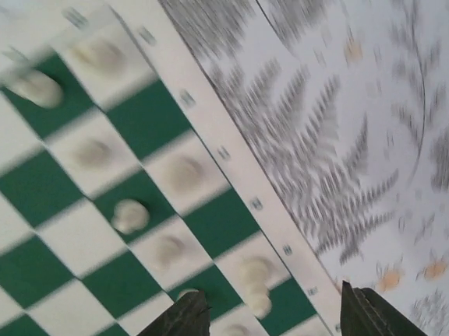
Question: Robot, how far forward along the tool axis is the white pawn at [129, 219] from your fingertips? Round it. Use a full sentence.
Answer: The forward distance from the fingertips along the approach axis to the white pawn at [129, 219] is 9 centimeters.

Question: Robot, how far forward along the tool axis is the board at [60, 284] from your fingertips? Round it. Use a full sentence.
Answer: The forward distance from the fingertips along the approach axis to the board at [60, 284] is 8 centimeters.

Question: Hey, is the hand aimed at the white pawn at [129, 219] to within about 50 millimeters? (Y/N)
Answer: N

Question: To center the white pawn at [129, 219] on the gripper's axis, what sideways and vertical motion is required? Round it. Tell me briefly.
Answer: Go 9 centimeters to the left and 3 centimeters down.

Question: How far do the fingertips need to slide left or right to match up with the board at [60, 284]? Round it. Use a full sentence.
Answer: Lining my fingers up with the board at [60, 284] takes a sideways move of 14 centimeters to the left.

